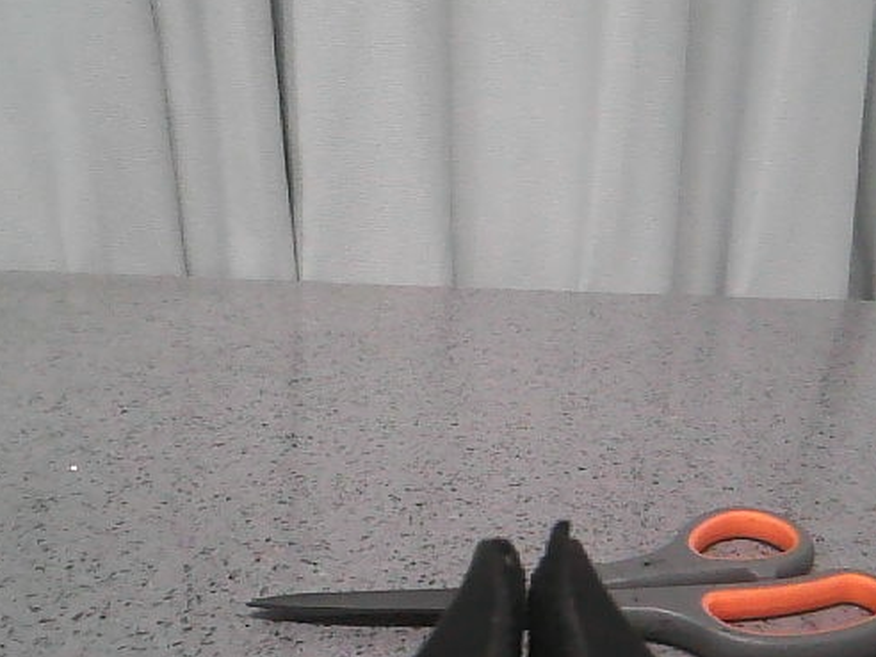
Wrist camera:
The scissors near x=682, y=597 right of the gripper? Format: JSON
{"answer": true}

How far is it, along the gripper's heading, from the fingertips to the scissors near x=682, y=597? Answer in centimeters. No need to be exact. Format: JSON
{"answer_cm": 13}

